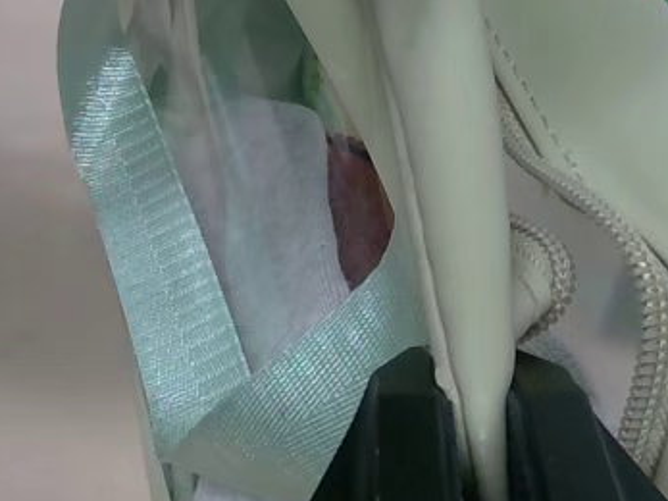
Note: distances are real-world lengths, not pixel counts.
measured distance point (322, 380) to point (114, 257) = 9.1 cm
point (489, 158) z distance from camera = 9.1 cm
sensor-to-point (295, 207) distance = 16.7 cm
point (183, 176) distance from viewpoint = 17.9 cm
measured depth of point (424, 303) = 8.7 cm
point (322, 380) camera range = 10.5 cm
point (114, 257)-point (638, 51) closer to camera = Point (638, 51)
